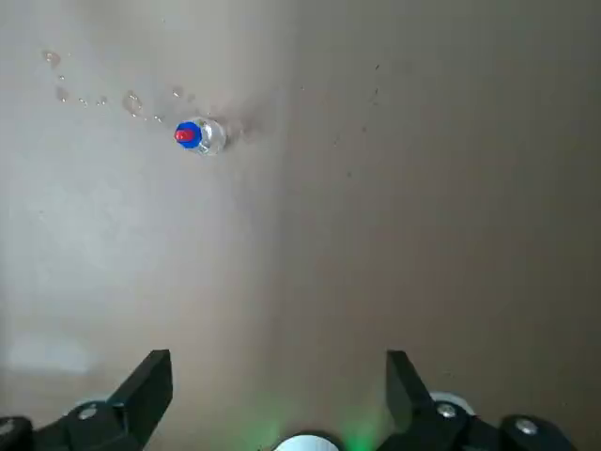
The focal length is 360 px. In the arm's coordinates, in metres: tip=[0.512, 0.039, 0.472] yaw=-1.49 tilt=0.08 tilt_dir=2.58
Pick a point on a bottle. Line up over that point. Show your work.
Bottle: pixel (201, 135)
Where the gripper would land: (310, 210)
Gap right in the image ≈ -0.148 m
Gap up in the image ≈ 0.117 m
Image right, in the arm's axes = (cos(yaw), sin(yaw)) = (cos(-1.49), sin(-1.49)) = (0.081, -0.997)
Image up, in the arm's axes = (-sin(yaw), cos(yaw)) = (0.997, 0.081)
Move = gap right × image right + gap up × image up = -0.148 × (0.081, -0.997) + 0.117 × (0.997, 0.081) = (0.105, 0.157) m
Target = tip + move = (0.512, 0.039) + (0.105, 0.157) = (0.617, 0.196) m
Length of the move = √(0.105² + 0.157²) = 0.189 m
Lined up to begin with (within 0.02 m)? 0.189 ≥ 0.02, so no
